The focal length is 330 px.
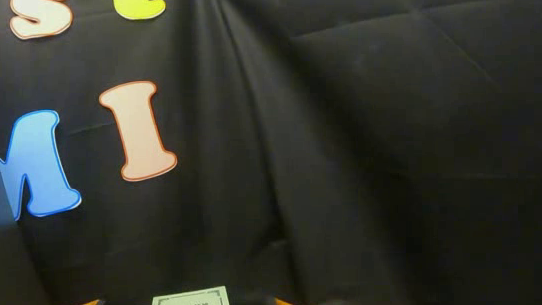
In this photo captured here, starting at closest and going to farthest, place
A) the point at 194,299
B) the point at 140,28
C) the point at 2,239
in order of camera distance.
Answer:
the point at 2,239 → the point at 194,299 → the point at 140,28

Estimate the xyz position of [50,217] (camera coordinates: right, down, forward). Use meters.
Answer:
(-0.522, 0.177, 0.621)

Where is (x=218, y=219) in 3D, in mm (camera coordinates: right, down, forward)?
(-133, 198, 810)

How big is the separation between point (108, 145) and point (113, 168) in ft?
0.218

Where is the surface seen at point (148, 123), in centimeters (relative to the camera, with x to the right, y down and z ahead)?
(-30.2, -8.6, 75.6)

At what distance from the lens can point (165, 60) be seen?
2.590 ft

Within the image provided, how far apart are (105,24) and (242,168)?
0.582 metres

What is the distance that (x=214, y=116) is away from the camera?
2.659 ft

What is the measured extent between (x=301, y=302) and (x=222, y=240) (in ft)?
0.947

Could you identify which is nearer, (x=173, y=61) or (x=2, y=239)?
(x=2, y=239)

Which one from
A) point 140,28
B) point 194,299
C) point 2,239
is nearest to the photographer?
point 2,239

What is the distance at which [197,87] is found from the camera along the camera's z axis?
0.815 metres

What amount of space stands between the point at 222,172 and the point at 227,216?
0.429 feet

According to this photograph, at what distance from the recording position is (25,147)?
1.948ft

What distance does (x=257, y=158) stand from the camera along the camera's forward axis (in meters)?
0.818

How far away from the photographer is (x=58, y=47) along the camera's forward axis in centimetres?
65.8

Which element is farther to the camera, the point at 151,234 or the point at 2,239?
the point at 151,234

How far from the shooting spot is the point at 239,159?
2.669ft

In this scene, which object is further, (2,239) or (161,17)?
(161,17)

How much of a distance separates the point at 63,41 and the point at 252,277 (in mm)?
893

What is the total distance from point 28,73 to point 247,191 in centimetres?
66.9

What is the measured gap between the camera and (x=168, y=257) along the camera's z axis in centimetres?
75.9

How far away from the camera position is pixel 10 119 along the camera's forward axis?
0.581 m
